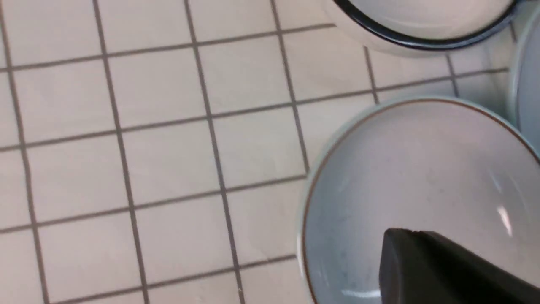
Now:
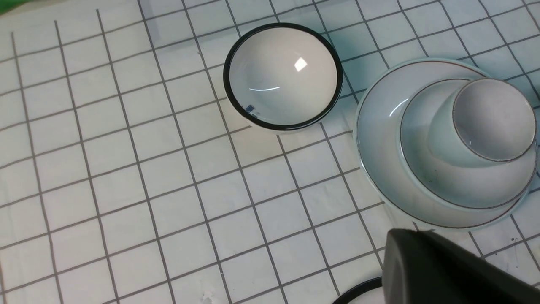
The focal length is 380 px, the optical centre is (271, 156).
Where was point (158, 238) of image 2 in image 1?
[133, 207]
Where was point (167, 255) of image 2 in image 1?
[145, 241]
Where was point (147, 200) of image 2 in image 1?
[116, 131]
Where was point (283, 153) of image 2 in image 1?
[372, 90]
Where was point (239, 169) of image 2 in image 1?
[292, 104]
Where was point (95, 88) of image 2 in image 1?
out of view
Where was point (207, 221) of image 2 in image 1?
[225, 191]
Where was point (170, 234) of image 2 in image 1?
[155, 203]
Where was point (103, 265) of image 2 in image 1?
[24, 240]
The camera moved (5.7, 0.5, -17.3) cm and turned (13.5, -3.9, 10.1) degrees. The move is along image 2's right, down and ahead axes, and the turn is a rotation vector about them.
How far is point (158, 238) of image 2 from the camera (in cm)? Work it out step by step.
Same point in image 1: (133, 207)
Lens distortion: small
Corrected for the turn = (133, 207) rotated by (-13.5, 3.9, -10.1) degrees = (173, 323)
Shift in y = 323 − 238 = 85 px
Pixels from centre = 323 − 156 = 167 px
Depth = (focal length × move down − pixels from centre × move ahead) / shift = (380 × 0.5 − 167 × (-17.3)) / 85 = (190 − (-2889.1)) / 85 = 3079.1 / 85 = 36.2 cm
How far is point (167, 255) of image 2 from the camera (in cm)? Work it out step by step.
Same point in image 1: (145, 241)
Lens distortion: small
Corrected for the turn = (145, 241) rotated by (-13.5, 3.9, -10.1) degrees = (189, 360)
Shift in y = 360 − 255 = 105 px
Pixels from centre = 360 − 156 = 204 px
Depth = (focal length × move down − pixels from centre × move ahead) / shift = (380 × 0.5 − 204 × (-17.3)) / 105 = (190 − (-3529.2)) / 105 = 3719.2 / 105 = 35.4 cm
